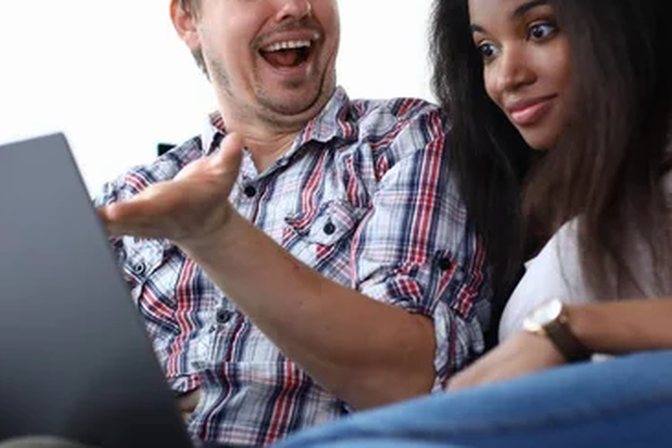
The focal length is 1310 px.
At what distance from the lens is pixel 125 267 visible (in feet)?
5.38

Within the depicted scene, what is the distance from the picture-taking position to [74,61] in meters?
3.86

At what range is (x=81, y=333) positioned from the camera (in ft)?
3.42

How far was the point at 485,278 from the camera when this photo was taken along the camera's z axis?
1.46 meters

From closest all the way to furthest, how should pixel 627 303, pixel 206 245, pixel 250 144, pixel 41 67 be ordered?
pixel 627 303
pixel 206 245
pixel 250 144
pixel 41 67

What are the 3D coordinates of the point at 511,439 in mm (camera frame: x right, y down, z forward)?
(105, 129, 789)

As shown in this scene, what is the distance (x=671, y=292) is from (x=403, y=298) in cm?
30

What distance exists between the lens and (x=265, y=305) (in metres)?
1.28

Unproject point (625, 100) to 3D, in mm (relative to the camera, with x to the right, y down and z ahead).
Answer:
(268, -115, 1214)

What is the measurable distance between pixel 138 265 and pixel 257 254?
405mm

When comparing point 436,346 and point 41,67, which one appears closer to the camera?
point 436,346

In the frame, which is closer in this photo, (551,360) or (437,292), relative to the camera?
(551,360)

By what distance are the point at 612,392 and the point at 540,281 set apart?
43cm

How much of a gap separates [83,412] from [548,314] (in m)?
0.40

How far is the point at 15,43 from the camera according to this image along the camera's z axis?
3.74m

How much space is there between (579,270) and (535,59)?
0.79 ft

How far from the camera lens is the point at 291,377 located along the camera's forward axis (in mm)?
1415

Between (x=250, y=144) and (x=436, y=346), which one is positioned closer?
(x=436, y=346)

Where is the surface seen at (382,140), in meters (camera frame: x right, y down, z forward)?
(0.06, -0.10, 1.58)

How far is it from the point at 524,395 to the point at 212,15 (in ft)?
3.52

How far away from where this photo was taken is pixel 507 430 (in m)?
0.79

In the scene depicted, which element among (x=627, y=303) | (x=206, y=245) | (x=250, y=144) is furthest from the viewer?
(x=250, y=144)

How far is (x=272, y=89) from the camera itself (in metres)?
1.71
